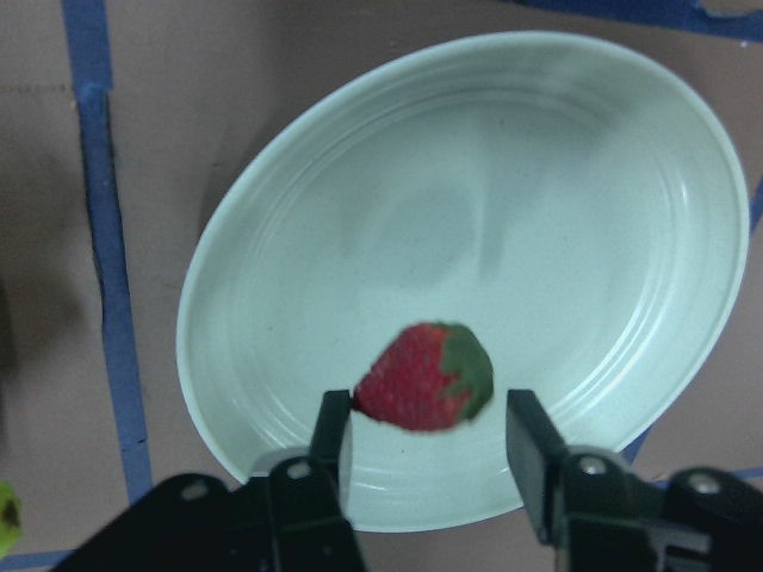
How far is the round pale mint-green plate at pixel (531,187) in front of your fingers, counting only the direction they point?
Still 39mm.
What planar move lines the claw up with the round pale mint-green plate, no forward motion?
Just 34mm to the right and 64mm up.
